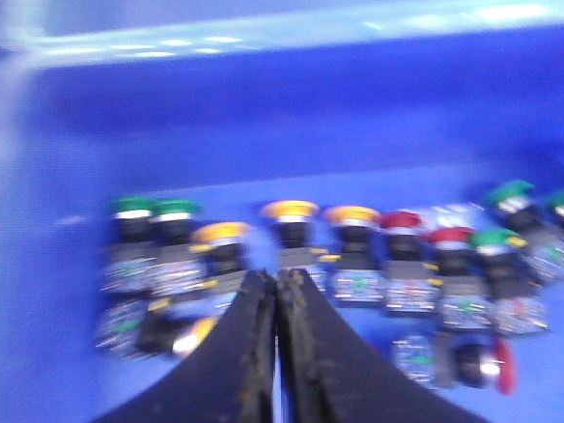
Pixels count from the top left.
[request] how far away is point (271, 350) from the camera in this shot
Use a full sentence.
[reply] The camera is separated from point (271, 350) by 10cm.
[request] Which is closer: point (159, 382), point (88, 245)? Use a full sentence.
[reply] Looking at point (159, 382) and point (88, 245), the camera sits closer to point (159, 382).
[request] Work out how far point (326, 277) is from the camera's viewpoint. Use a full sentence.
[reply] Along the camera's viewing axis, point (326, 277) is 35cm out.
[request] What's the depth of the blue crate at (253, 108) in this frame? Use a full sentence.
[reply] The blue crate at (253, 108) appears at a camera distance of 31cm.
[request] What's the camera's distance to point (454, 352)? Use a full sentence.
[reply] Point (454, 352) has a depth from the camera of 33cm.
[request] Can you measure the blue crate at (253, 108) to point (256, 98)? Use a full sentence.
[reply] Between the blue crate at (253, 108) and point (256, 98), the distance is 1cm.
